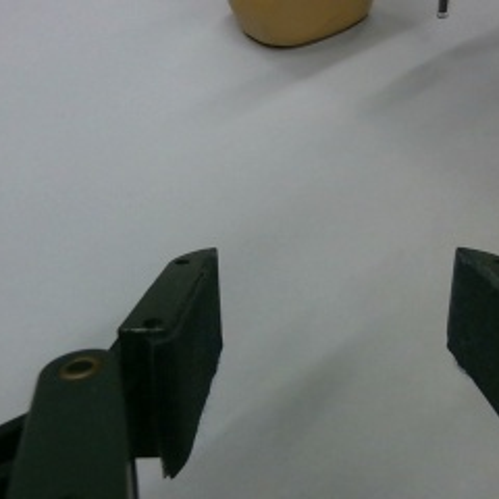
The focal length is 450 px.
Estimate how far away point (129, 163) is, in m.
0.201
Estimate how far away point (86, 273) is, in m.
0.169
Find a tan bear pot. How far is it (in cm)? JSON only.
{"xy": [285, 23], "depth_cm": 23.1}
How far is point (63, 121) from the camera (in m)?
0.218
